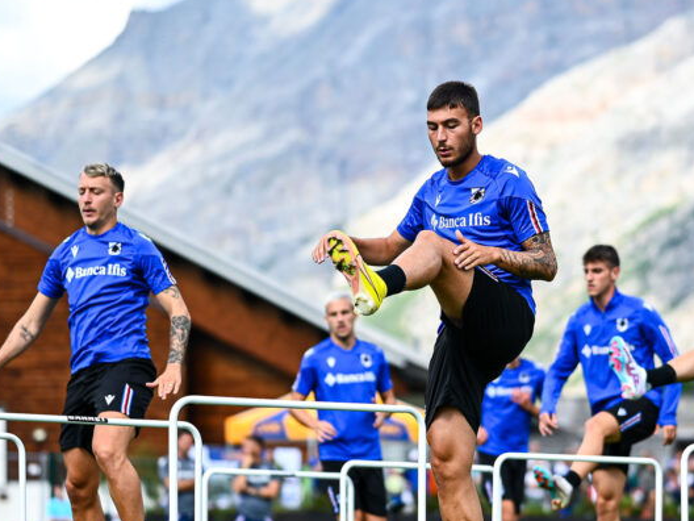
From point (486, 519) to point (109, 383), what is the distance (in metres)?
22.2

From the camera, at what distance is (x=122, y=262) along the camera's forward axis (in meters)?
17.0

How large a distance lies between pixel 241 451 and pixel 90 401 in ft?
89.4

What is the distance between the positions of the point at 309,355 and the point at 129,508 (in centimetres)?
840

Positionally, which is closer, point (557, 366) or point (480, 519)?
point (480, 519)

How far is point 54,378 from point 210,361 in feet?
9.76

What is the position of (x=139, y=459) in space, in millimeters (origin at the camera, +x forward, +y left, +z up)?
(42980, 3231, -3108)

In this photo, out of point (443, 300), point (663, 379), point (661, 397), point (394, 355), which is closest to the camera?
point (443, 300)

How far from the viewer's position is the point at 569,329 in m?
21.8

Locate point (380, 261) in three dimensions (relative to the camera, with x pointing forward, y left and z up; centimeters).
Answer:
(1405, -17, 0)

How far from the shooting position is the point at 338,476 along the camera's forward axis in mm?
20341

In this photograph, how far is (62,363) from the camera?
5077 centimetres

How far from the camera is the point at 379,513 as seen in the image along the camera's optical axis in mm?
23713

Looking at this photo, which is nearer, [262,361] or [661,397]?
[661,397]

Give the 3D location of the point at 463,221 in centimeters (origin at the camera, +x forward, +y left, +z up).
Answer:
(1374, -58, 19)

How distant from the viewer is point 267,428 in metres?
39.0

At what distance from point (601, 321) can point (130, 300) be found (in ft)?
17.9

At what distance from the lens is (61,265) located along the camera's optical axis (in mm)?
17400

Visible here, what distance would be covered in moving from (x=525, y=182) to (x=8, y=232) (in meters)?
38.1

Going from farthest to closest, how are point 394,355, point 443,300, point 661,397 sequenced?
1. point 394,355
2. point 661,397
3. point 443,300

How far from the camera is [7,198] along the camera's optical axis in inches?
2028

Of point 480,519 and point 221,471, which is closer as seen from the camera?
point 480,519

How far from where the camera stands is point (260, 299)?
164ft
